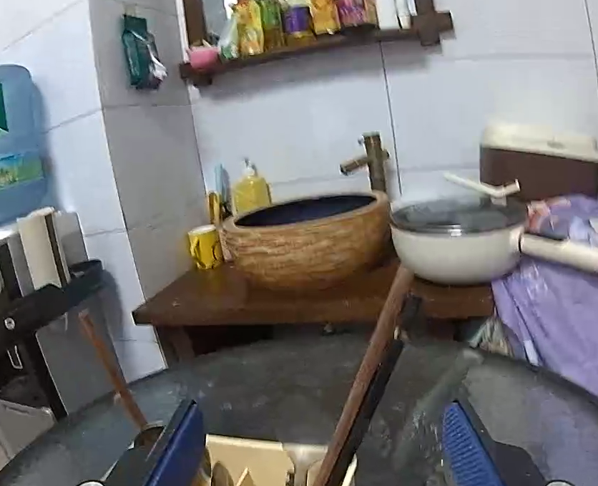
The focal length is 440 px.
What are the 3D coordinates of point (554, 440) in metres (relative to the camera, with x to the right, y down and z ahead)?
(0.263, 0.199, 0.365)

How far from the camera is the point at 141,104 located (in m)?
1.08

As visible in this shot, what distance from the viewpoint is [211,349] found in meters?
1.06

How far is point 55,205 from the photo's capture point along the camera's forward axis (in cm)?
106.2

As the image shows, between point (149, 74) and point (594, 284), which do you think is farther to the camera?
point (149, 74)

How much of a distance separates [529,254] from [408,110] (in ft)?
1.91

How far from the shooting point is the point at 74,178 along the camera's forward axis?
1.02 m

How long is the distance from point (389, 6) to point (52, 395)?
1.27m

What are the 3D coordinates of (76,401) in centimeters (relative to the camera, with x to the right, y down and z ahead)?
(-57.3, 38.8, 96.7)

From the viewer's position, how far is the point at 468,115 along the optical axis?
3.574 feet

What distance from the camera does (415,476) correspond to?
14.58 inches

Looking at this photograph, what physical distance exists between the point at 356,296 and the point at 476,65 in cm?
71.5

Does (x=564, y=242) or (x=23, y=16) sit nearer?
(x=564, y=242)

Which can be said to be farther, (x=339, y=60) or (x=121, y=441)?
(x=339, y=60)

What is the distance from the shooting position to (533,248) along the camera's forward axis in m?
0.70

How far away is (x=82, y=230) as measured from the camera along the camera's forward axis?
105.3 cm

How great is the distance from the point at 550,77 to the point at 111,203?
1176 mm

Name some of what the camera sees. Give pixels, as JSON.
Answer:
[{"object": "round dark glass table", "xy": [559, 421]}]
